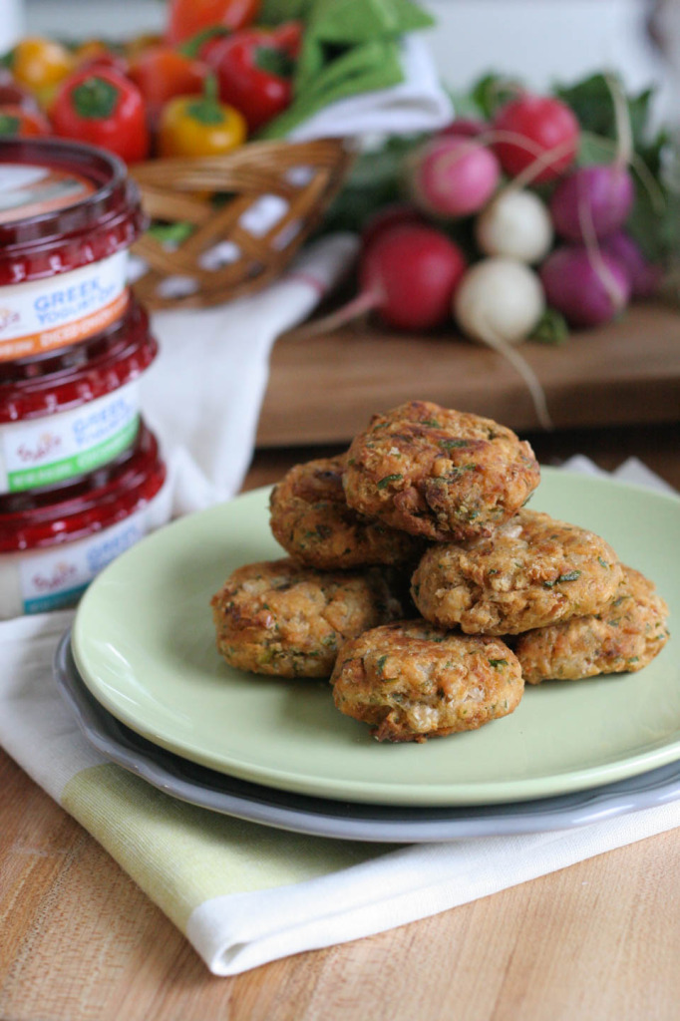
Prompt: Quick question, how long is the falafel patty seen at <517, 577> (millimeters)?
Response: Best guess, 69 mm.

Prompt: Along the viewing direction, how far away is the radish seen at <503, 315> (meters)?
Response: The radish seen at <503, 315> sits about 0.806 m away.

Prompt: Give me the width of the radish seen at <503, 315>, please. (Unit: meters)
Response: The radish seen at <503, 315>: about 0.041 m.

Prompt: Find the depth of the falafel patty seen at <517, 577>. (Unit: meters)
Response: Somewhere near 0.562 m.

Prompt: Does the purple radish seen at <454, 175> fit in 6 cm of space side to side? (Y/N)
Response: Y

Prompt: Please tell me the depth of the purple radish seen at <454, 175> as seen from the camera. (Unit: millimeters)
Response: I'd say 813 mm.

